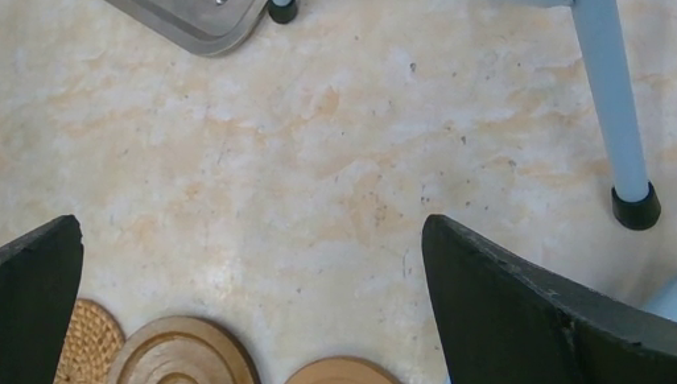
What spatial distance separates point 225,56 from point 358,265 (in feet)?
0.593

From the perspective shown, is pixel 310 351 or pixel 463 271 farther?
pixel 310 351

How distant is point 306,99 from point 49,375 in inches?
11.00

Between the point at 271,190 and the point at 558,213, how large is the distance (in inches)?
6.65

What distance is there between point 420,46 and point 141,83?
0.215 meters

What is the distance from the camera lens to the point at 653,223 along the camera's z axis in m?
0.297

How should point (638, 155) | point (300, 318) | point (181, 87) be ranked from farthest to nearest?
point (181, 87), point (300, 318), point (638, 155)

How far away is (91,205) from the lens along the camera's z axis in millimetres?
420

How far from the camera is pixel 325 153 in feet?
1.200

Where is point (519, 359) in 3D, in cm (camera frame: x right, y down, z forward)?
(3.0, 2.8, 10.2)

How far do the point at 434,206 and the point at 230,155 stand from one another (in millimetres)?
143

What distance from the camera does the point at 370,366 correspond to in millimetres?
328

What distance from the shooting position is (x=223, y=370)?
0.349 meters

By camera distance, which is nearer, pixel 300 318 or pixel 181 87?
pixel 300 318

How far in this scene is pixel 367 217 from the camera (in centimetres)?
34.9

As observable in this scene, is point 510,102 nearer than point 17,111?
Yes

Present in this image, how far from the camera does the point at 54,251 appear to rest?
12.1cm

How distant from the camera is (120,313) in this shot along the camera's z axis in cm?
39.3

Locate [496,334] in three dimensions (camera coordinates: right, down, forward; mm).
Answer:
(28, 26, 110)

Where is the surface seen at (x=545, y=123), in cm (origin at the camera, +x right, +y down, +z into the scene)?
(11.2, -3.8, 32.7)

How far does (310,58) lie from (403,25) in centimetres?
6.4

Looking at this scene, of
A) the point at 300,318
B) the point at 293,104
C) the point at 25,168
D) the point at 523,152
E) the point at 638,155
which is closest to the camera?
the point at 638,155

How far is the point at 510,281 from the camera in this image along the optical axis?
0.344 ft
